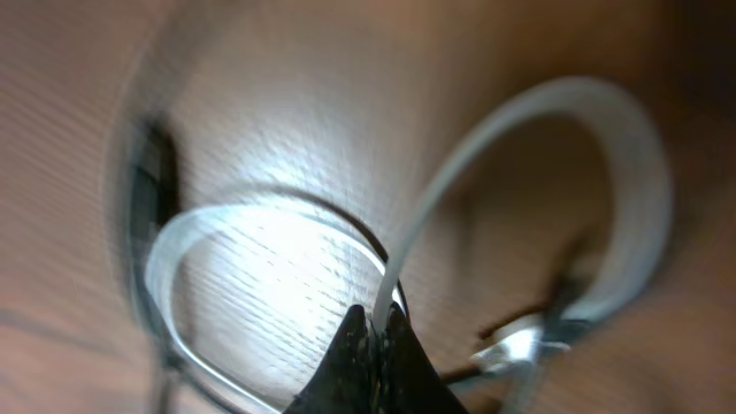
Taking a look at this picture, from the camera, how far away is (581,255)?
0.115 meters

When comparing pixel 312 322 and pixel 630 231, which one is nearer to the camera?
pixel 630 231

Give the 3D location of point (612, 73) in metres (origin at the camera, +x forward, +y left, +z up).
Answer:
(0.097, -0.065, 0.035)

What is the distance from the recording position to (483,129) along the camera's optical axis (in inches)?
4.24

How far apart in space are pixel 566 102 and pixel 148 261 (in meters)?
0.156

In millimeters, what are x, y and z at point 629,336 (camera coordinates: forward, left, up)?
(120, -86, -43)

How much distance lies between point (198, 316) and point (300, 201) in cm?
7.1

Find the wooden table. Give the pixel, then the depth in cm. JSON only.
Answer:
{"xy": [300, 93], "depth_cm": 11.4}

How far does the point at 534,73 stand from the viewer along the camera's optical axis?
0.101 meters

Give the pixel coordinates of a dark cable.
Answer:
[146,197]

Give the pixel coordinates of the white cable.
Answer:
(576,98)

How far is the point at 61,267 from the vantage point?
15.7 cm

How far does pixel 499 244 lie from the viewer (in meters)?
0.118

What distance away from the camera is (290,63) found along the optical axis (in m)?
0.112

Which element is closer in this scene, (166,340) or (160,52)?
(160,52)

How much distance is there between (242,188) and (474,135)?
3.08 inches

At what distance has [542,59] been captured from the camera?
0.099m

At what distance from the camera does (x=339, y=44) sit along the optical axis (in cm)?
10.7
